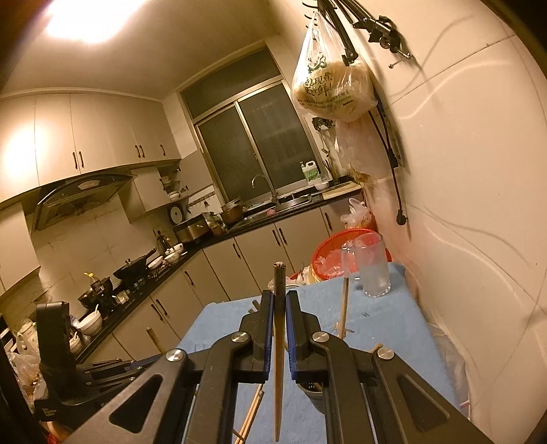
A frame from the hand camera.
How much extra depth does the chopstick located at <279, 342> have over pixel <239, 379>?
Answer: roughly 0.048 metres
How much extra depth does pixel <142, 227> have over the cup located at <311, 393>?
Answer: roughly 1.542 metres
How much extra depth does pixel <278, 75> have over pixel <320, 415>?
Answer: roughly 1.416 metres
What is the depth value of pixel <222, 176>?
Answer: roughly 2.179 metres
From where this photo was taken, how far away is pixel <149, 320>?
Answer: roughly 1.064 metres
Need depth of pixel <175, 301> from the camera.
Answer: roughly 1.330 metres
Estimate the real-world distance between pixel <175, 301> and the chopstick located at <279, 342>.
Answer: roughly 1.460 metres
